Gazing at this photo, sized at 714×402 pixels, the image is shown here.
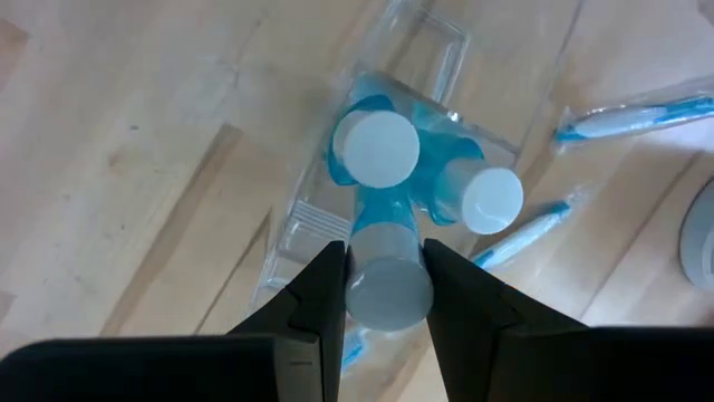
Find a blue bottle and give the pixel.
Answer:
(388, 284)

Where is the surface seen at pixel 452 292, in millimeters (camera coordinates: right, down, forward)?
(21, 20, 79)

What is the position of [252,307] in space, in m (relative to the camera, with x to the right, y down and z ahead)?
(-0.059, 0.063, 0.211)

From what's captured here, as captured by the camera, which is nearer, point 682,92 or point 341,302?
point 341,302

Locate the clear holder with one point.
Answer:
(324, 207)

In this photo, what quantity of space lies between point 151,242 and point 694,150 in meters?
0.345

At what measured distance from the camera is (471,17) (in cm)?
19.4

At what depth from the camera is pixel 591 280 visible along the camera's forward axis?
25.4 centimetres

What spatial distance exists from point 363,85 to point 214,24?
0.077m

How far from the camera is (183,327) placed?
206 mm

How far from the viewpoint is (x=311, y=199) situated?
0.663 feet

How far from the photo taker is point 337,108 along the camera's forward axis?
0.193 m

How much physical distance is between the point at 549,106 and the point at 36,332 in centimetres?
31.3

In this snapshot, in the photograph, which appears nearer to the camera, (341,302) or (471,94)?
(341,302)

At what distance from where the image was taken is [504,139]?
0.706ft

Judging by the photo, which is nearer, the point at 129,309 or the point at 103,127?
the point at 103,127

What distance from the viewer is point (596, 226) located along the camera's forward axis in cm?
24.3

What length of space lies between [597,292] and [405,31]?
223 millimetres

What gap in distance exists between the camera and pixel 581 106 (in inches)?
8.63
